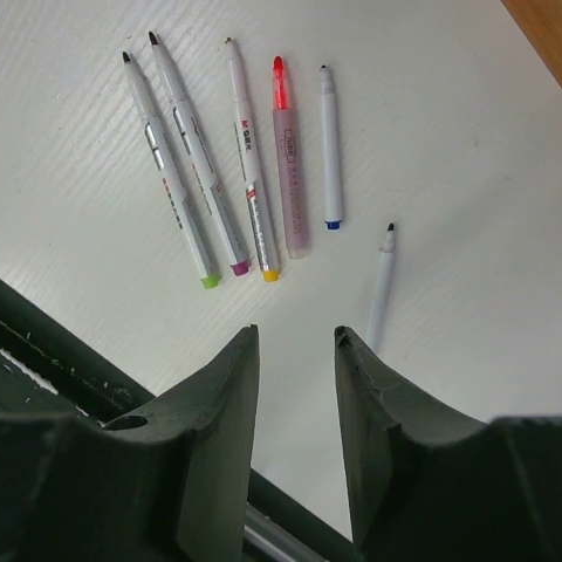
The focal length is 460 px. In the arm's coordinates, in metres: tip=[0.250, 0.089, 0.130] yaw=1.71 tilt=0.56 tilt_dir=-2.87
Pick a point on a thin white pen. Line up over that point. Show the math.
Thin white pen: at (144, 104)
Spot straight below the gripper: (314, 243)
Error right in the picture: about -0.090 m
Error up in the picture: about 0.075 m
Picture right, in the arm's axes = (cos(yaw), sin(yaw)) = (cos(1.71), sin(1.71)) = (-0.139, 0.990)
Picture up, in the arm's axes = (-sin(yaw), cos(yaw)) = (-0.990, -0.139)
Move = error right * picture right + error up * picture up = -0.090 * (-0.139, 0.990) + 0.075 * (-0.990, -0.139) = (-0.062, -0.100) m
New position = tip + move = (0.250, 0.089) + (-0.062, -0.100) = (0.188, -0.011) m
Length of the move = sqrt((-0.062)^2 + (-0.100)^2) = 0.118 m
Already lined up (within 0.02 m)? 0.118 >= 0.02, so no
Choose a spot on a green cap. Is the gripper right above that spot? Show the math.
Green cap: at (210, 281)
Spot straight below the gripper: (314, 243)
Error right in the picture: about -0.061 m
Error up in the picture: about -0.023 m
Picture right, in the arm's axes = (cos(yaw), sin(yaw)) = (cos(1.71), sin(1.71)) = (-0.139, 0.990)
Picture up, in the arm's axes = (-sin(yaw), cos(yaw)) = (-0.990, -0.139)
Move = error right * picture right + error up * picture up = -0.061 * (-0.139, 0.990) + (-0.023) * (-0.990, -0.139) = (0.031, -0.057) m
New position = tip + move = (0.250, 0.089) + (0.031, -0.057) = (0.281, 0.032) m
Length of the move = sqrt(0.031^2 + (-0.057)^2) = 0.065 m
Lined up (within 0.02 m)? 0.065 >= 0.02, so no
